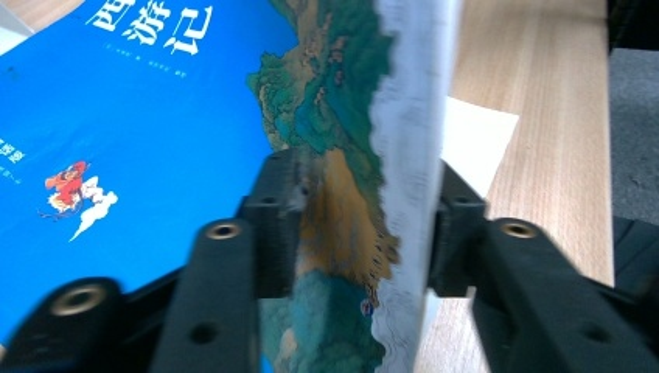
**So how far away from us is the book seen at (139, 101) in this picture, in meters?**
0.151 meters.

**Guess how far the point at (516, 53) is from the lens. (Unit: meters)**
0.214 meters.

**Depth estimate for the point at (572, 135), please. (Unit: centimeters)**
17.7 centimeters.

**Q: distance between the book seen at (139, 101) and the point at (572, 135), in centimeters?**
21.6 centimeters.

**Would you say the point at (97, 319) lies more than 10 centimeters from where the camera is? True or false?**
False.

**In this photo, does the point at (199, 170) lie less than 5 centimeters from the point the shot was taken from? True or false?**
False.

